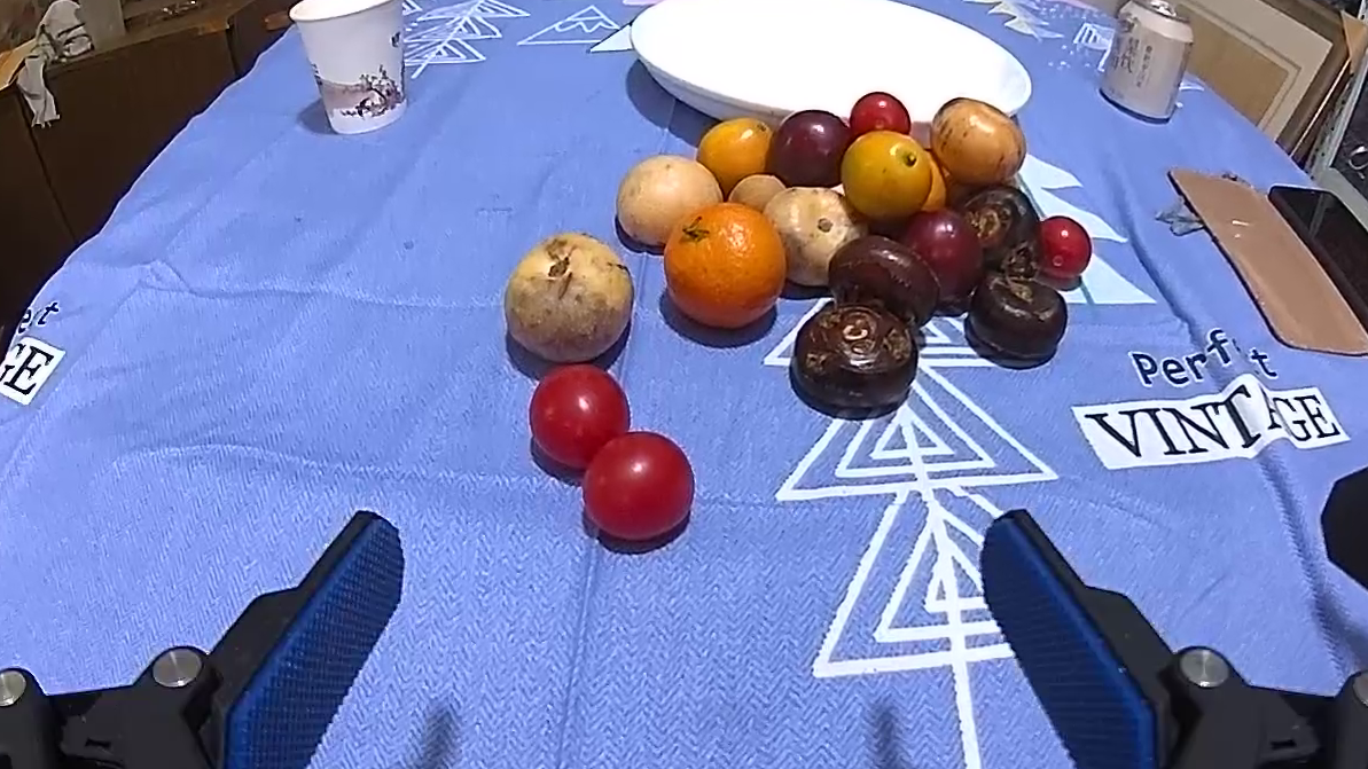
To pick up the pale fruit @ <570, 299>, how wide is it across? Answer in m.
~0.045 meters
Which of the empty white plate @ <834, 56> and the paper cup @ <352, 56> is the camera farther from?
the empty white plate
